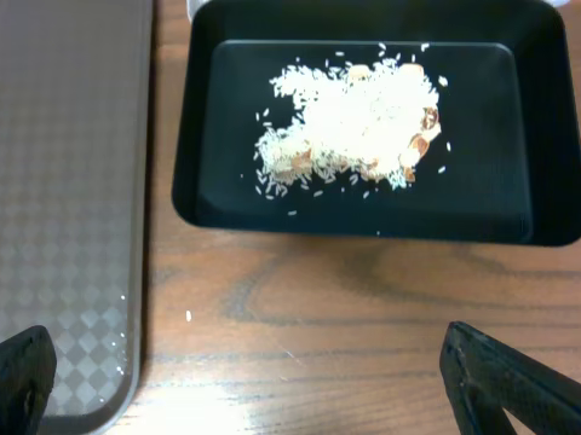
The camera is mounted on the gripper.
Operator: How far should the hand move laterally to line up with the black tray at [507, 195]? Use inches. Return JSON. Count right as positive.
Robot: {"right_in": 7.8}
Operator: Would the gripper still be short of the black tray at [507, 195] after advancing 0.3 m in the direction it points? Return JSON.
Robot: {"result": false}
